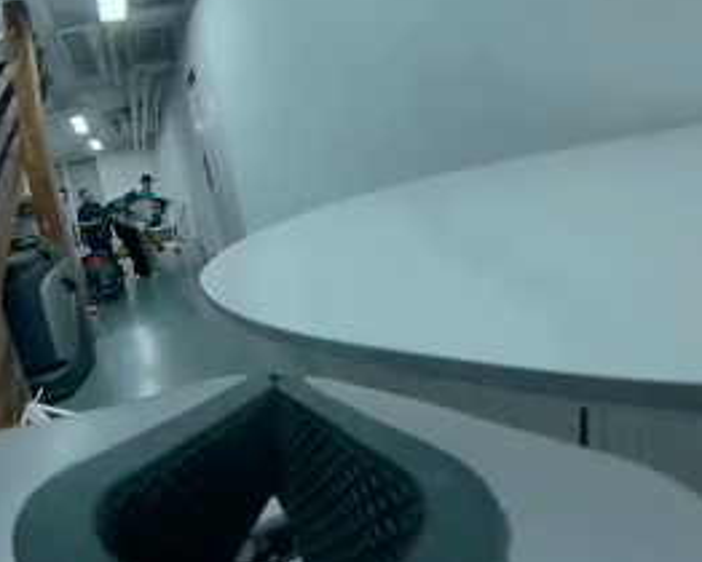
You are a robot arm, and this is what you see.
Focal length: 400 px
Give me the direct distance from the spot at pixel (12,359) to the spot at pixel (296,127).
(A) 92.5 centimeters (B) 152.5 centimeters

(B)

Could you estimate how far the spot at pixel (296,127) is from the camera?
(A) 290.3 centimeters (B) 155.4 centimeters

(B)

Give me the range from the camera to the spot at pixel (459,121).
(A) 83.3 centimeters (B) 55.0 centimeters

(A)

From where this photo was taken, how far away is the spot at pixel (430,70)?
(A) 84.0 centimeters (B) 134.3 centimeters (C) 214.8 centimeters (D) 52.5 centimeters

(A)

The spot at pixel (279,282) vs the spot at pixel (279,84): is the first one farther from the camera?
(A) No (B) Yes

(A)

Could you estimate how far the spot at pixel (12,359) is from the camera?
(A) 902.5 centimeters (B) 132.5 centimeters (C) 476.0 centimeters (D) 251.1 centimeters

(B)

